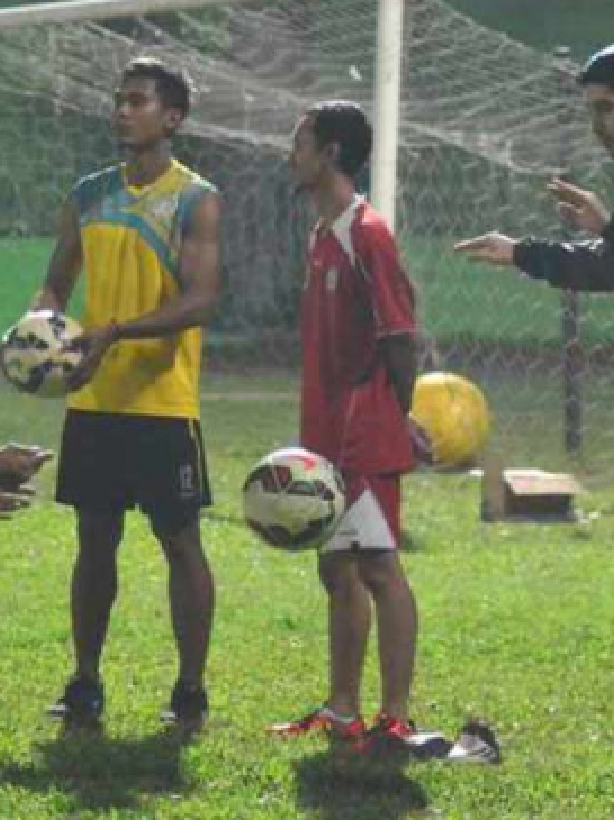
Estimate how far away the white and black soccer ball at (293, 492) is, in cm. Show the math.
Opposite edges: (240, 501), (347, 501)
Actual span ≈ 30.0 cm
Span in the image = 347 - 240 = 107 px
Focal length ≈ 5750 px
Distance from the camera = focal length * actual span / span in the image = 5750 * 30.0 / 107 = 1612.1 cm
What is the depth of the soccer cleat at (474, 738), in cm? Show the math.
Opposite edges: (446, 755), (501, 755)
Actual span ≈ 15.3 cm
Span in the image = 501 - 446 = 55 px
Distance from the camera = focal length * actual span / span in the image = 5750 * 15.3 / 55 = 1599.5 cm
